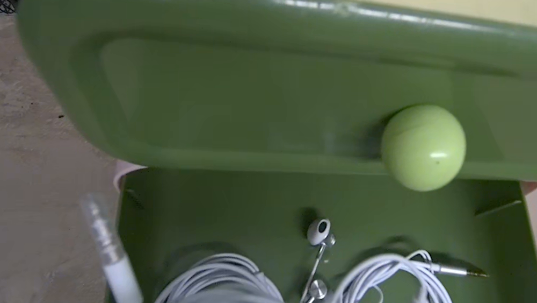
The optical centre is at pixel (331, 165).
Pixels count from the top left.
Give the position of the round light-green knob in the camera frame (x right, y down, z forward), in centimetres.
(2.9, -0.6, 9.7)
